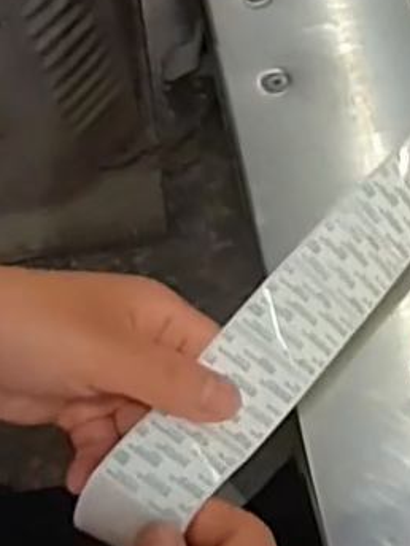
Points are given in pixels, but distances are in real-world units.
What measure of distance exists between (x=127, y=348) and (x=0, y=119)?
2.390 ft

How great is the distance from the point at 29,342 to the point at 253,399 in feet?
0.275

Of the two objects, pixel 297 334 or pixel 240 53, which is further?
pixel 240 53

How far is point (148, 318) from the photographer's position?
0.349 metres

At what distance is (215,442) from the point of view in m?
0.337

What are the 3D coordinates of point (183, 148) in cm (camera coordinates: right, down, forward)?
(-2.8, -16.8, 124.4)

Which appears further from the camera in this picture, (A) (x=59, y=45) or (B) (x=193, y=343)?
(A) (x=59, y=45)

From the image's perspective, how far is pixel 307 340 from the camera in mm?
356

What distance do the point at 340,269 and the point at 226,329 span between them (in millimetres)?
55

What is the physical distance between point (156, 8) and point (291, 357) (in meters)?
1.100

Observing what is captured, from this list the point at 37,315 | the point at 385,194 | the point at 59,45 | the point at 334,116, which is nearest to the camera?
the point at 37,315

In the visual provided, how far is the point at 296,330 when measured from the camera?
35.6 centimetres

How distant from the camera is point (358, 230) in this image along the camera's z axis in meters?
0.383

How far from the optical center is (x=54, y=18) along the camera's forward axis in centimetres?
93.2

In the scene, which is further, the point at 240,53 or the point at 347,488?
the point at 240,53

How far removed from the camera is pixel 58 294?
335 mm

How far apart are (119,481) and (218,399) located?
0.045 meters

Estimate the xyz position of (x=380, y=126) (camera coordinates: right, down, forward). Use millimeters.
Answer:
(91, -76, 469)

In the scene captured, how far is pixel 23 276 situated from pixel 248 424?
3.85 inches

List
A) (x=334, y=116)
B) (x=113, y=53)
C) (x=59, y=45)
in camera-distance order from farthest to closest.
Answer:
(x=113, y=53)
(x=59, y=45)
(x=334, y=116)

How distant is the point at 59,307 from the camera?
33.3 cm

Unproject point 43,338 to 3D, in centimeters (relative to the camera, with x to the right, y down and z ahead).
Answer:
(-5.6, 2.3, 33.3)

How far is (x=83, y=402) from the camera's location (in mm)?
371
